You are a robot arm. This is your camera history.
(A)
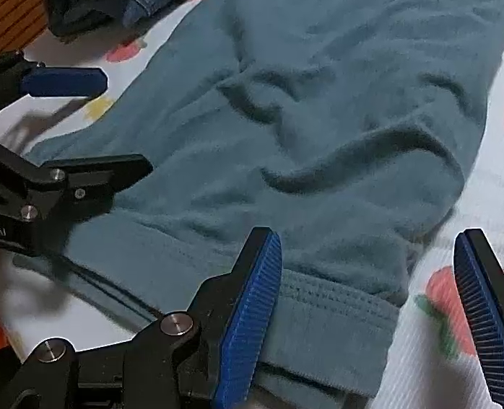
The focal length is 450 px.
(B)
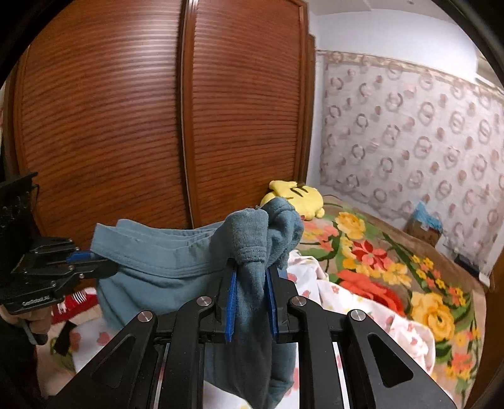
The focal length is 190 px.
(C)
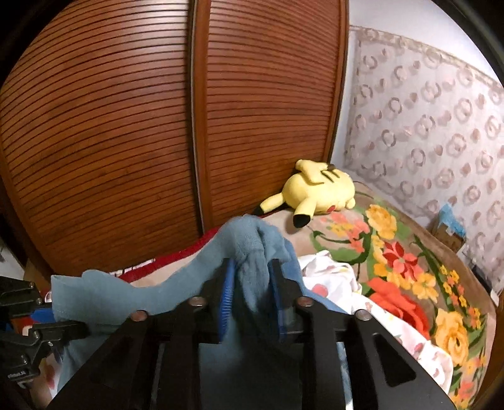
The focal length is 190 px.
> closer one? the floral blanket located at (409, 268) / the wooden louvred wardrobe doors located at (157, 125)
The wooden louvred wardrobe doors.
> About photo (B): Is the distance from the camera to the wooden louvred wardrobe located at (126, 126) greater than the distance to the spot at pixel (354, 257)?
Nope.
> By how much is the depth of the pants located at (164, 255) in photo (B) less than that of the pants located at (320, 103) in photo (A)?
4.7 cm.
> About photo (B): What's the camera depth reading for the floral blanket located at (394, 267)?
Roughly 73.2 cm.
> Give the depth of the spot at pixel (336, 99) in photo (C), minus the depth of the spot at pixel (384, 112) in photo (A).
58.1 cm.
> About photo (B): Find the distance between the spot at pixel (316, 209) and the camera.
Roughly 105.0 cm.
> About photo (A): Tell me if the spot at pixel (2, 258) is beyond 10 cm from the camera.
Yep.
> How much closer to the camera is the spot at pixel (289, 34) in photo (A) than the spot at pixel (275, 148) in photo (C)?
50.2 cm.
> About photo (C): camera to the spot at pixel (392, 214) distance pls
Roughly 85.6 cm.
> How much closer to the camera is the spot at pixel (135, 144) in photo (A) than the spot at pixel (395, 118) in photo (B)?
97.3 cm.
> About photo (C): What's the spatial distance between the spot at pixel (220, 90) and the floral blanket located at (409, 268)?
Roughly 96.4 cm.
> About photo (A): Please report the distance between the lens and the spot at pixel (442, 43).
Roughly 19.6 cm.
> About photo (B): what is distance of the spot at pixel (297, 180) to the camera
Roughly 122.7 cm.
